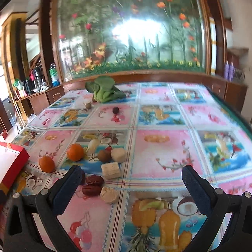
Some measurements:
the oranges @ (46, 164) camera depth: 17.5 centimeters
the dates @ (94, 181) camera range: 15.6 centimeters
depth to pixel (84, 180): 17.2 centimeters
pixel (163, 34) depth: 93.9 centimeters
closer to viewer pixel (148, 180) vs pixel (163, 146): pixel (148, 180)
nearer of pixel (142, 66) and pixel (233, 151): pixel (233, 151)
